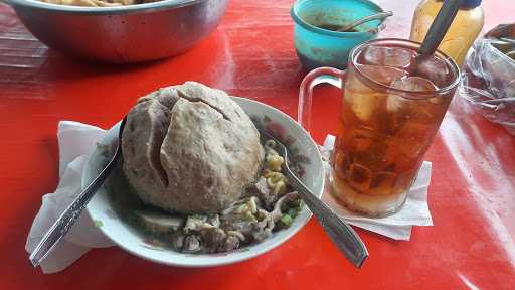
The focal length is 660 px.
### The point at (12, 151) and the glass of iced tea: which of them is farther from the lens? Return JSON.
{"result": "point at (12, 151)"}

### Estimate how far from the lens the metal spoon at (74, 208) is. (in mm) Return JSON.
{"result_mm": 487}

### i need the depth for the large meatball
(in mm) Return JSON.
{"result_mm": 498}

### Check whether the white ceramic bowl at (205, 260) lies at a greater depth than the point at (486, 186). Return JSON.
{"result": false}

### the depth at the point at (367, 86), in mm? Return JSON.
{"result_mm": 512}

### Would you say the point at (209, 95) sits under 1000 mm away from the camera? Return JSON.
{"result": true}

